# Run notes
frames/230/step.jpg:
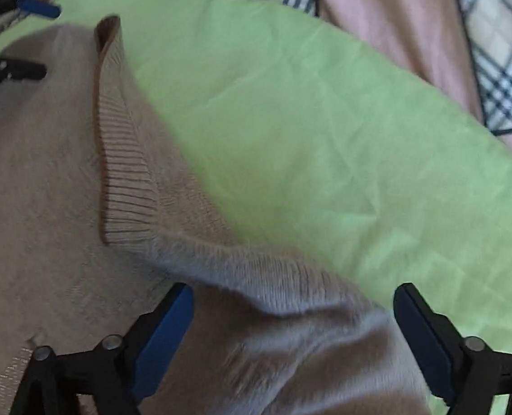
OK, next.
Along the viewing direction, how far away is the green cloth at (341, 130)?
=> 152 millimetres
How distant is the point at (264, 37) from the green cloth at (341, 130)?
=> 105 millimetres
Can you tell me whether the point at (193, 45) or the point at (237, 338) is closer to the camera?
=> The point at (237, 338)
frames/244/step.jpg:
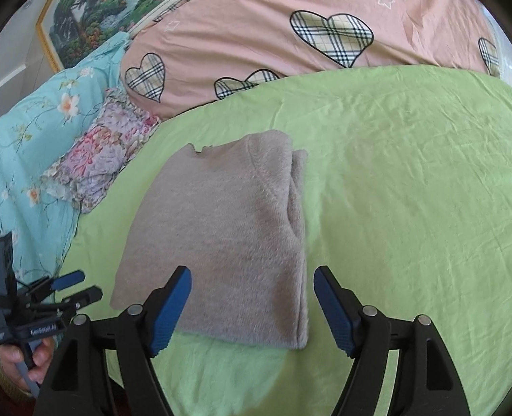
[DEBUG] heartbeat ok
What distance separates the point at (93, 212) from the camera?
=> 484 millimetres
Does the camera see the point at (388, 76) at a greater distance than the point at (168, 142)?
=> No
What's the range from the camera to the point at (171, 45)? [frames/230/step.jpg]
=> 182 millimetres
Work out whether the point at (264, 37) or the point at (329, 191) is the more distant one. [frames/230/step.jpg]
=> The point at (264, 37)
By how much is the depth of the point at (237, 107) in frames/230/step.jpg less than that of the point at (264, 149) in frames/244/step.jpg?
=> 106 millimetres
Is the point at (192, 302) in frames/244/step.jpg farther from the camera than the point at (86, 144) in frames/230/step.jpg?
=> Yes
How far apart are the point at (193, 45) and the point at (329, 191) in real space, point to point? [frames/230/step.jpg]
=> 150 millimetres
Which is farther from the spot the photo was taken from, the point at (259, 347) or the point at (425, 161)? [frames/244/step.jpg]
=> The point at (425, 161)
